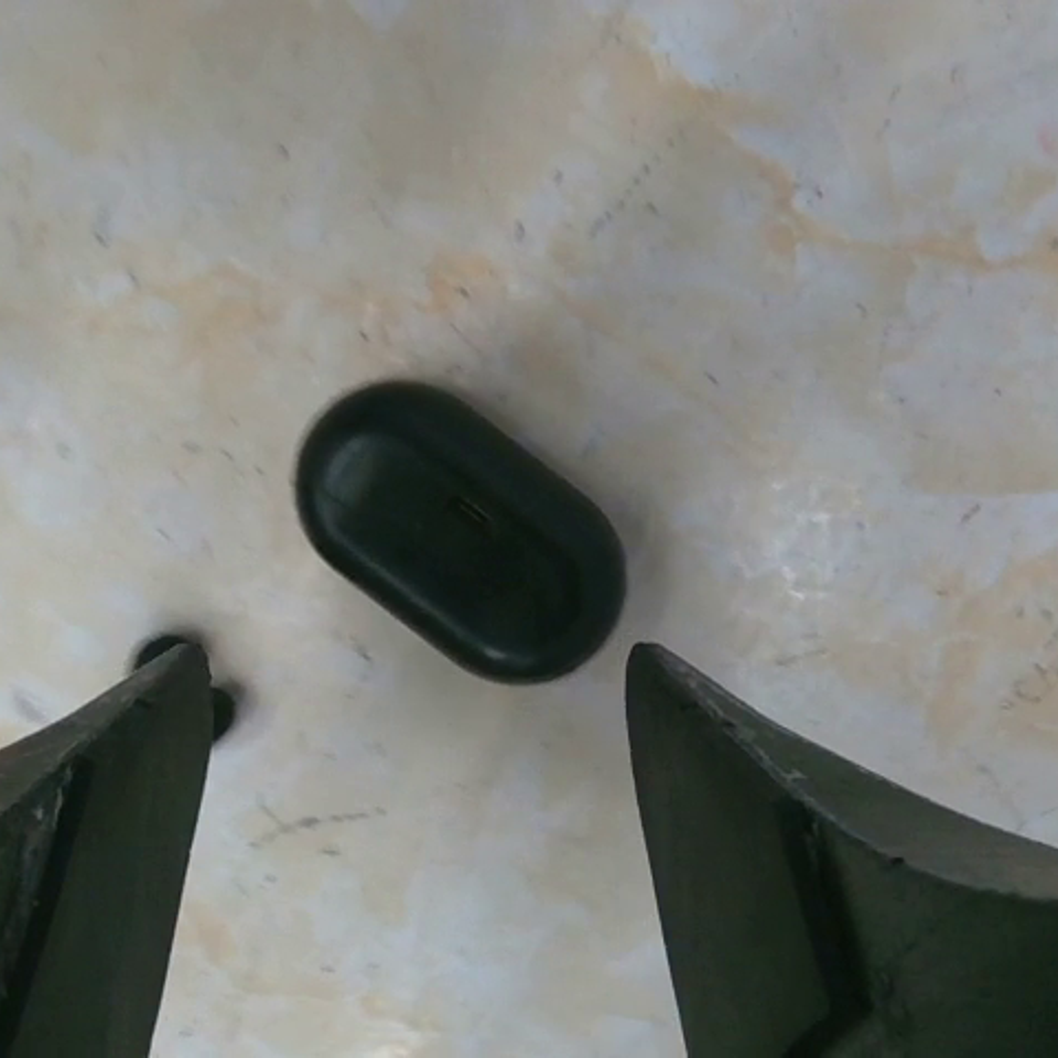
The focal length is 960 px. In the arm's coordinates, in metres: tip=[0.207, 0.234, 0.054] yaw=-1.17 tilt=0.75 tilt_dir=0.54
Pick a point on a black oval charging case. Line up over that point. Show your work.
Black oval charging case: at (452, 527)
Where the gripper would land: (440, 627)
Gap right in the picture ≈ 0.002 m
Gap up in the picture ≈ 0.019 m
Picture right, in the arm's axes = (cos(yaw), sin(yaw)) = (cos(-1.17), sin(-1.17)) = (0.390, -0.921)
Picture up, in the arm's axes = (-sin(yaw), cos(yaw)) = (0.921, 0.390)
Move = gap right * picture right + gap up * picture up = 0.002 * (0.390, -0.921) + 0.019 * (0.921, 0.390) = (0.018, 0.006) m
Target = tip + move = (0.207, 0.234) + (0.018, 0.006) = (0.225, 0.240) m
Distance to move = sqrt(0.018^2 + 0.006^2) = 0.019 m
Lined up already (within 0.02 m)? 0.019 < 0.02, so yes
